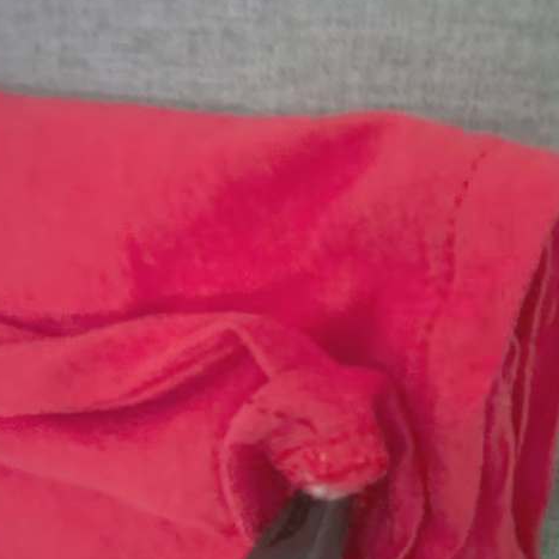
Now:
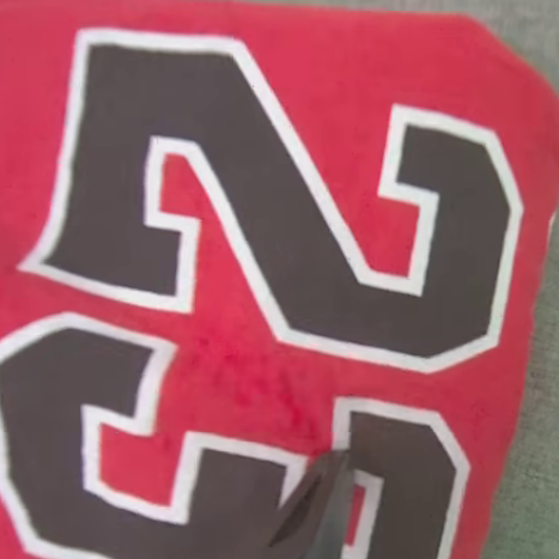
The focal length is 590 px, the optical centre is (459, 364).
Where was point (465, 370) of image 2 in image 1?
moved
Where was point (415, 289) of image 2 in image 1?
moved
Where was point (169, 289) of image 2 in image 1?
moved
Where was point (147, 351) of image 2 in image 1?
moved
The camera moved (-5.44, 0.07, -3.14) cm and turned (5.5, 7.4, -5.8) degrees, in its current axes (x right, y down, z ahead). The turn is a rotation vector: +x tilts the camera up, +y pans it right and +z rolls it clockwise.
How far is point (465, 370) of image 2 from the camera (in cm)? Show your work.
Match in image 1: it moved, so can't triangulate
Depth by eye ≈ 9.9 cm
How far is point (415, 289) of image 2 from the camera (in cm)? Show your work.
Match in image 1: it moved, so can't triangulate
Depth by eye ≈ 9.4 cm
